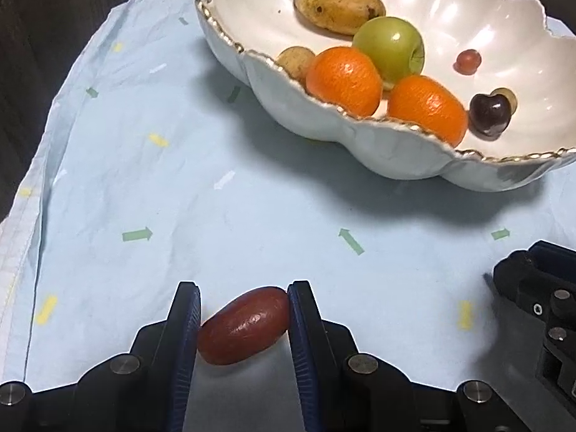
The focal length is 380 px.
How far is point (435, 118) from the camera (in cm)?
17.1
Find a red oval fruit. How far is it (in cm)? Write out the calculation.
Position in the image: (243, 325)
Edge pixels: (230, 301), (260, 353)
Size in the image = sqrt((260 - 230)^2 + (353 - 301)^2) = 60 px
Real size: about 1.8 cm
Distance from the camera = focal length * real size / size in the image = 380 * 1.8 / 60 = 11.4 cm
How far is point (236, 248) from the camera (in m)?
0.173
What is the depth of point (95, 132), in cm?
21.7
